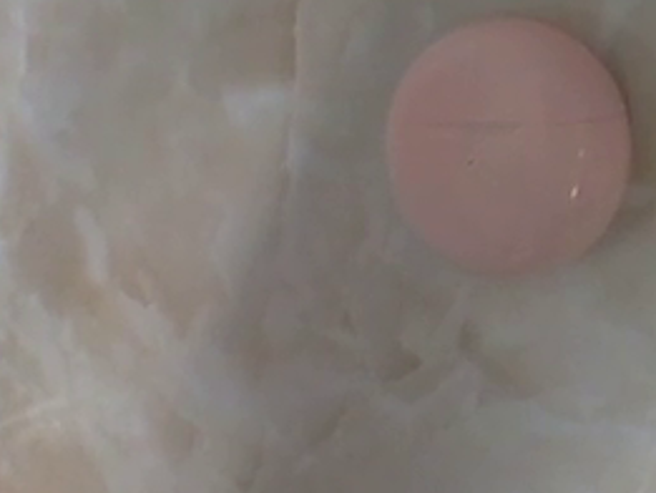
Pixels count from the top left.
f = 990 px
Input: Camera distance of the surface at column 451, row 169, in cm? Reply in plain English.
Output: Along the camera's viewing axis, the surface at column 451, row 169 is 19.5 cm out.
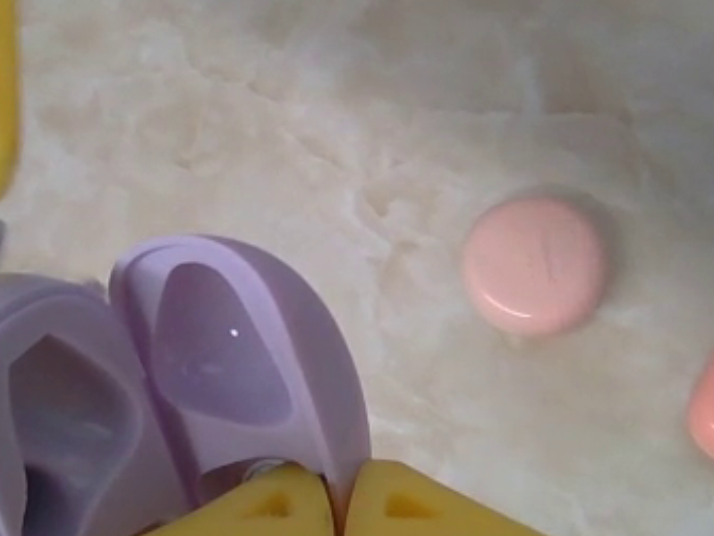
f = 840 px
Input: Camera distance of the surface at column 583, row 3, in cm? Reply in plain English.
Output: Along the camera's viewing axis, the surface at column 583, row 3 is 33.1 cm out.
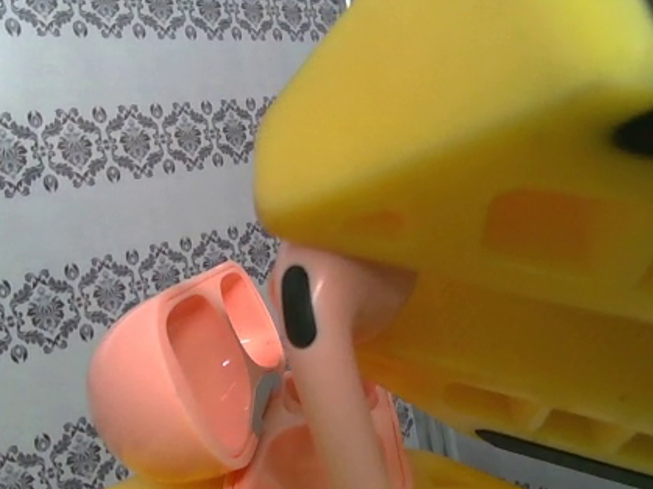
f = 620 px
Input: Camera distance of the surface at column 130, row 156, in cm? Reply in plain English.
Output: Along the camera's viewing axis, the surface at column 130, row 156 is 58.5 cm out.
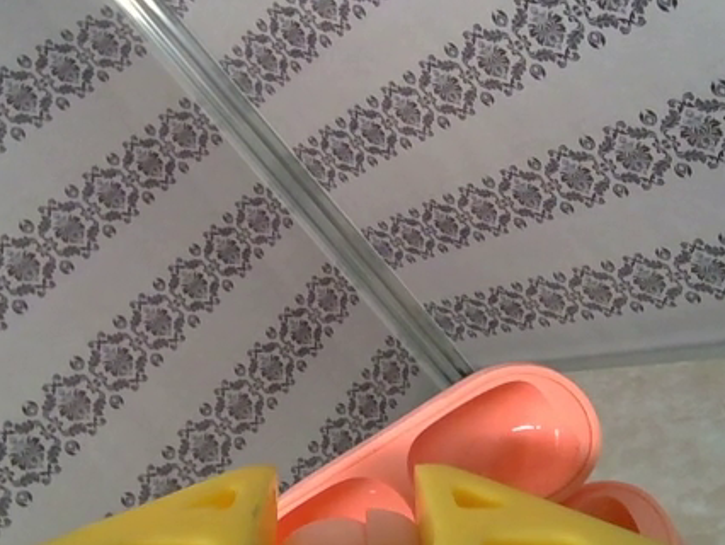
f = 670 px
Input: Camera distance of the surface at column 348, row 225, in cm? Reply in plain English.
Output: Along the camera's viewing axis, the surface at column 348, row 225 is 86.4 cm out.
